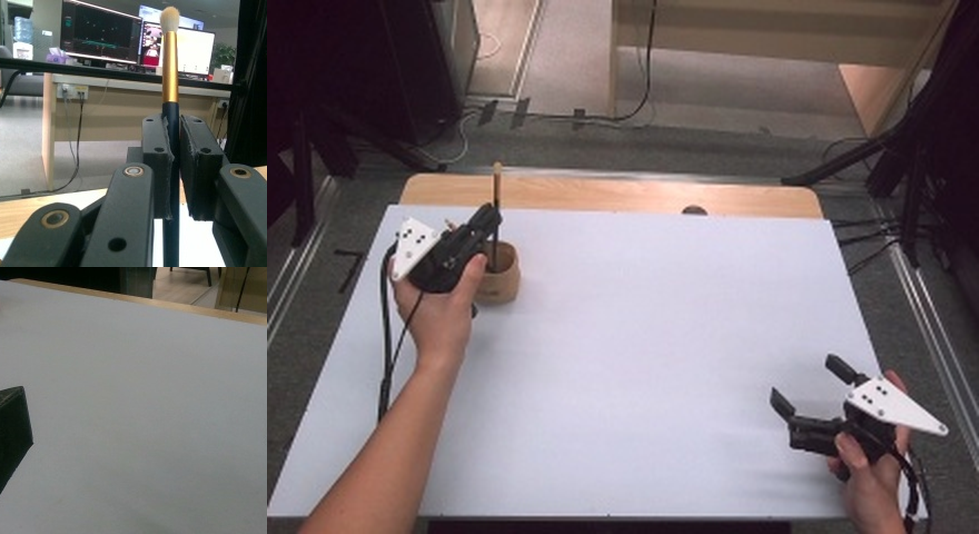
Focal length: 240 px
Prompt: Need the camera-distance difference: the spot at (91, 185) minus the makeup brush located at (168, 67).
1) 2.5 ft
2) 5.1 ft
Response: 2

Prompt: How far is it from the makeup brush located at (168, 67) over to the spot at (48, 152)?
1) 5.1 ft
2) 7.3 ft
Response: 1

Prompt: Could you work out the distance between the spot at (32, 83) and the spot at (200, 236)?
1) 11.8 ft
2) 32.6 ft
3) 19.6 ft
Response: 1

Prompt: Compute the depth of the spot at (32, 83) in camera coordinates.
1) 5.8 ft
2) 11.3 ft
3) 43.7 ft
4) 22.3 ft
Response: 2

